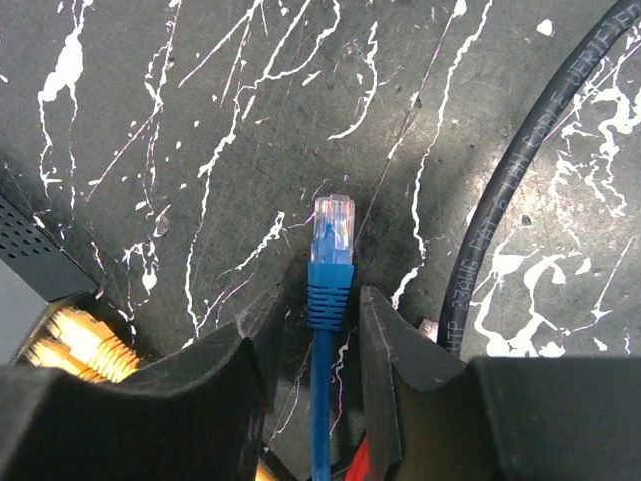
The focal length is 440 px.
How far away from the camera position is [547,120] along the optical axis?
0.310 feet

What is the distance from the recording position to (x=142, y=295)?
0.17m

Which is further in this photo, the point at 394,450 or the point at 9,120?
the point at 9,120

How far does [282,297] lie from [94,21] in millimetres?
122

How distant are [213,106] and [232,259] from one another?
55 millimetres

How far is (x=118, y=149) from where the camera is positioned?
0.547ft

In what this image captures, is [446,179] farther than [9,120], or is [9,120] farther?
[9,120]

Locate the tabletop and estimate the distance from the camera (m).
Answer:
[117, 120], 0.165 m

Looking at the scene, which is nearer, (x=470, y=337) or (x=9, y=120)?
(x=470, y=337)

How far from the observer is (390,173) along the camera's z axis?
14.5 centimetres

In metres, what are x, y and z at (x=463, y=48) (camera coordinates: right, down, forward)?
(0.045, -0.061, 0.135)

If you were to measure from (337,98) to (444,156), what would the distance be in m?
0.04

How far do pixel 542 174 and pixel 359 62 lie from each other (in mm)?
70

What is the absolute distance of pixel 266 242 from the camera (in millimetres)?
158

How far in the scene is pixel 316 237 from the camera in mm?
147

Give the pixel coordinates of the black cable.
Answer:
(518, 170)

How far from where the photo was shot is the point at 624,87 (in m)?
0.13

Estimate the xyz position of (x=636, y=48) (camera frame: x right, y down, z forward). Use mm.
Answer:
(95, -58, 125)

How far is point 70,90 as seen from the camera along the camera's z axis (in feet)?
0.55
